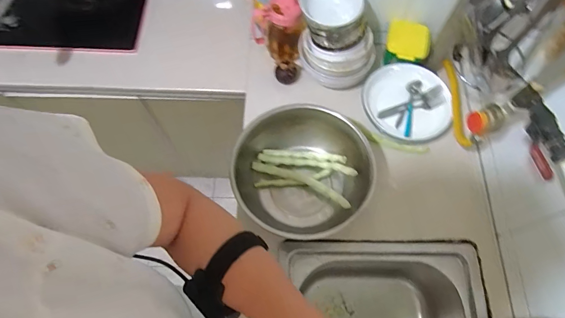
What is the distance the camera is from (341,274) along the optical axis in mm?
800

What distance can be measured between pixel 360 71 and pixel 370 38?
0.237 feet

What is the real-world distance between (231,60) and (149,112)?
12.72 inches

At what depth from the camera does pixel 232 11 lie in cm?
110.6

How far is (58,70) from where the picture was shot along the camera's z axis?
862mm

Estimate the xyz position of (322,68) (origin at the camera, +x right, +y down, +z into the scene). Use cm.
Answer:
(9.1, -20.3, 77.0)

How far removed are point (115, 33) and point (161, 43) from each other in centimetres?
19.2

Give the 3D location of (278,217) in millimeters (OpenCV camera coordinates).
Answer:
(-6, 126, 725)

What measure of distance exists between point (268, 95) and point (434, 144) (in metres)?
0.453

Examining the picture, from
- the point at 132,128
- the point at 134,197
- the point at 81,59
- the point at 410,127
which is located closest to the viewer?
the point at 134,197

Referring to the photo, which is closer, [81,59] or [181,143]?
[81,59]

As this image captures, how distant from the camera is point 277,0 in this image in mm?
769

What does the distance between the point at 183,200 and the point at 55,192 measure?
142 mm

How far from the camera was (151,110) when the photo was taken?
105.2 cm

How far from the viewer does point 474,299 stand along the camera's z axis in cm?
62.1

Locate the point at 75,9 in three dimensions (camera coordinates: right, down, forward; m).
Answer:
(-0.528, -0.382, 0.927)

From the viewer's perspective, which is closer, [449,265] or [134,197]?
[134,197]

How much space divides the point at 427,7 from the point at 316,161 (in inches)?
17.81

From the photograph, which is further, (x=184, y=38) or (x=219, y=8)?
(x=219, y=8)

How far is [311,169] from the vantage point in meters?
0.737

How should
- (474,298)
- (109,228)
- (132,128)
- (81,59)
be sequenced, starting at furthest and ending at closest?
1. (132,128)
2. (81,59)
3. (474,298)
4. (109,228)

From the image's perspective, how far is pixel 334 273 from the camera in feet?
2.623

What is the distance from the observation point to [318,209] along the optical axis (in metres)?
0.720
